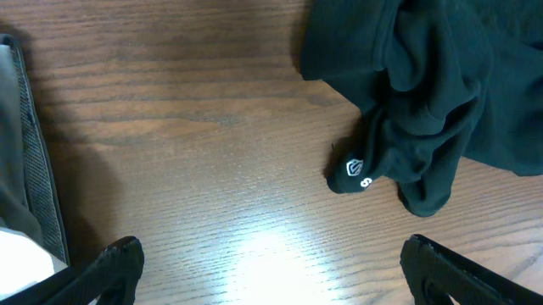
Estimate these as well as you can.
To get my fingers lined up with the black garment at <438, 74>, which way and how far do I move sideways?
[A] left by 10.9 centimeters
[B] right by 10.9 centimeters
B
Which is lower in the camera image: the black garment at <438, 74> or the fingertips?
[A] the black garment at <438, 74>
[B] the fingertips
B
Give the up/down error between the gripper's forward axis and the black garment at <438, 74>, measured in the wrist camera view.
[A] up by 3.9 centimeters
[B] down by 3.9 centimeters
A
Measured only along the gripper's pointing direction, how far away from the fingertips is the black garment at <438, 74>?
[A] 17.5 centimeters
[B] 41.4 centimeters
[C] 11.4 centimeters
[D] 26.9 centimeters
C
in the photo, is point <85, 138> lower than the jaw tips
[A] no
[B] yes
A
